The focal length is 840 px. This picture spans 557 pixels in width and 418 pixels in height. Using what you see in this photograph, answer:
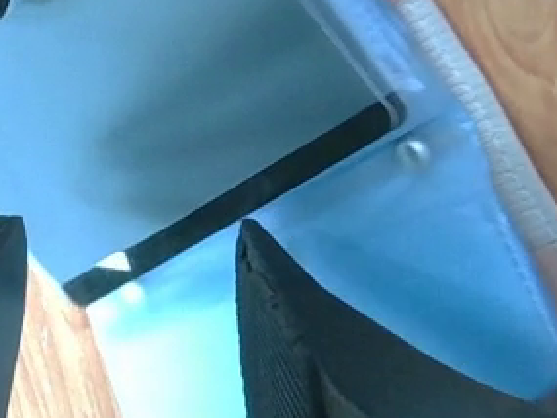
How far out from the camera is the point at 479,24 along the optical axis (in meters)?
0.128

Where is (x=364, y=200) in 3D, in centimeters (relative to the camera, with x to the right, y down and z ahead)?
(1.3, -0.2, 14.0)

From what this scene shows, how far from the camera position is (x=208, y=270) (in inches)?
6.20

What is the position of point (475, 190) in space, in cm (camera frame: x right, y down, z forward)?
(2.9, -0.3, 13.4)

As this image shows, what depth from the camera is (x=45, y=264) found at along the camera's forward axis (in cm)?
17.2

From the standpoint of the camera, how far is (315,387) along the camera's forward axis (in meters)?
0.081

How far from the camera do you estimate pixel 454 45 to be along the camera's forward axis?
13.0 cm

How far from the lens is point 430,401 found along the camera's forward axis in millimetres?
77

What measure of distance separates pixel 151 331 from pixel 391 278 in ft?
0.176

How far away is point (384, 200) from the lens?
0.456ft

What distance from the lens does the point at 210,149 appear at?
143 millimetres

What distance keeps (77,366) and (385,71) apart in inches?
4.74

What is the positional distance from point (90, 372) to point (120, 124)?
0.084 m

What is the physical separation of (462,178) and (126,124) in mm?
57

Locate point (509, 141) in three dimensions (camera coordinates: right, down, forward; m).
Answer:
(0.034, -0.011, 0.134)

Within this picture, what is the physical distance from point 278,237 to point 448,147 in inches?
1.31

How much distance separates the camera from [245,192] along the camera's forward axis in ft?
0.477
